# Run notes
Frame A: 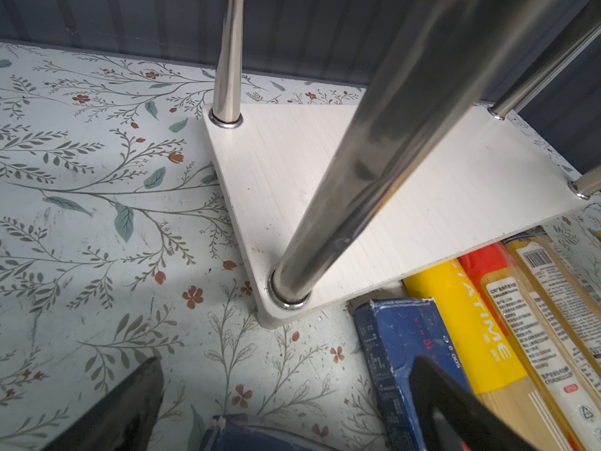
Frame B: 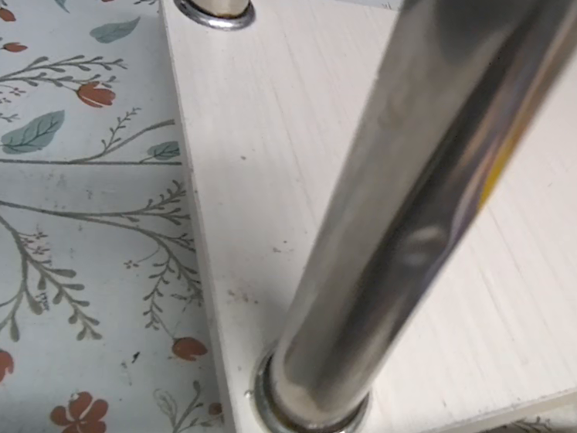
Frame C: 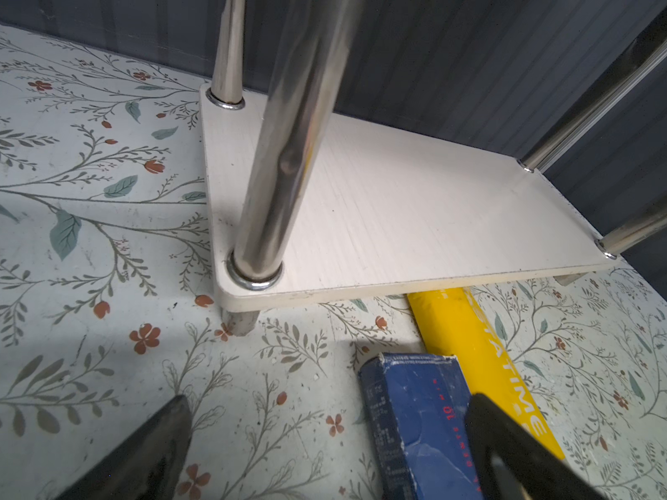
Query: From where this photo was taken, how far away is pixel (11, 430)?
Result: 127mm
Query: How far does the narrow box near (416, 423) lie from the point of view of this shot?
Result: 166mm
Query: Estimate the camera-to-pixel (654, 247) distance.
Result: 576mm
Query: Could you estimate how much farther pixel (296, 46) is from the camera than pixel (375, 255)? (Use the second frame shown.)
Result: 149mm
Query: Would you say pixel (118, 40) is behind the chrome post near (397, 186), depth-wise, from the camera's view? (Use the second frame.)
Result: yes
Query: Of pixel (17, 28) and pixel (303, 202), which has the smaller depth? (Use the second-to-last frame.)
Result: pixel (303, 202)
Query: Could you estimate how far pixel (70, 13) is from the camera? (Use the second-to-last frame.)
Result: 316mm
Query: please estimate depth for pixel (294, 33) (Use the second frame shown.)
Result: 234mm
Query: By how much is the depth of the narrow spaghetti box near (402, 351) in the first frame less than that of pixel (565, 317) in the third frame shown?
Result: 167mm
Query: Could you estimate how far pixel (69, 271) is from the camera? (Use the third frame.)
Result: 174mm
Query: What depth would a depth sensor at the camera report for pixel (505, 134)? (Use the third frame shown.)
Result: 679mm
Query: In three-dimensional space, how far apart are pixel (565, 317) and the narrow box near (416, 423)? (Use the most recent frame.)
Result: 319mm
